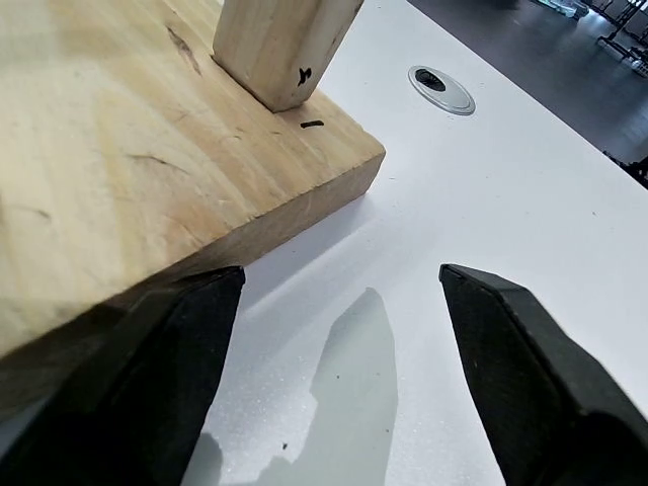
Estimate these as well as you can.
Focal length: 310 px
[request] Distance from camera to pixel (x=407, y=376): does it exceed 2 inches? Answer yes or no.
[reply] Yes.
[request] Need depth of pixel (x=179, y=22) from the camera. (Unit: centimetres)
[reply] Somewhere near 14 centimetres.
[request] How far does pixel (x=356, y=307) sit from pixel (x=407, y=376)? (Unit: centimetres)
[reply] Approximately 3 centimetres.
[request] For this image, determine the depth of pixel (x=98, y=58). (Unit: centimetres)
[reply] It's roughly 11 centimetres from the lens.
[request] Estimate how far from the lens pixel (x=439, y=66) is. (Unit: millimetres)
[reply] I'd say 270 millimetres.
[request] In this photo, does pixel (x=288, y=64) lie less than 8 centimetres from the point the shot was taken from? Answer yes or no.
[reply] No.
